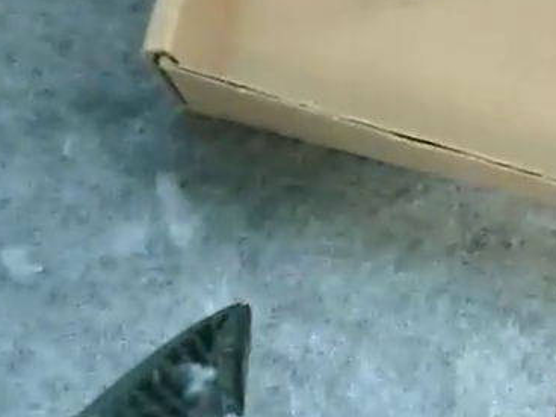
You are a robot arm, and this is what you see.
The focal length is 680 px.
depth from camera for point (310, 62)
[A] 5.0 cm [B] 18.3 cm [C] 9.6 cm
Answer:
B
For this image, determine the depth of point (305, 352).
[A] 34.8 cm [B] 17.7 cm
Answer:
B
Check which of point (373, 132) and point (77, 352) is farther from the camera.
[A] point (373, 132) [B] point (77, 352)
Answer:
B
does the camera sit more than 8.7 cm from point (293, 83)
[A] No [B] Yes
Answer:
B
